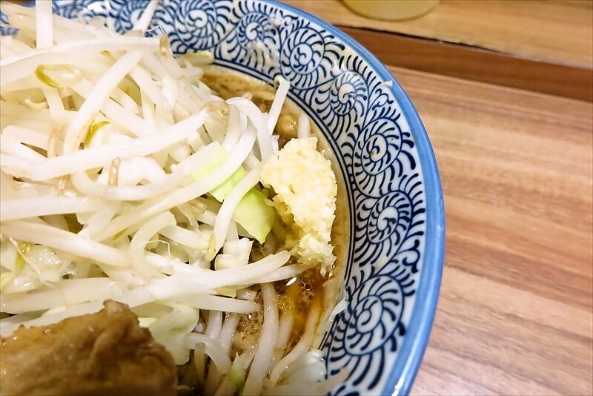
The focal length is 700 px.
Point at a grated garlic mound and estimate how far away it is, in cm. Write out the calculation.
Pixel: (304, 199)
Endpoints: (292, 140), (322, 274)
Size in the image = √((322 − 292)² + (274 − 140)²) = 137 px
True size ≈ 4.8 cm
Depth = focal length × true size ÷ size in the image = 700 × 4.8 ÷ 137 = 24.5 cm
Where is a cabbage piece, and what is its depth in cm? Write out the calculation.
Pixel: (247, 205)
Endpoints: (210, 161), (268, 233)
Size in the image = √((268 − 210)² + (233 − 161)²) = 92 px
True size ≈ 3.4 cm
Depth = focal length × true size ÷ size in the image = 700 × 3.4 ÷ 92 = 25.9 cm
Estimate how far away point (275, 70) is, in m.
0.315
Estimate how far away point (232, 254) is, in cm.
25.4
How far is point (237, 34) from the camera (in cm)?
32.5
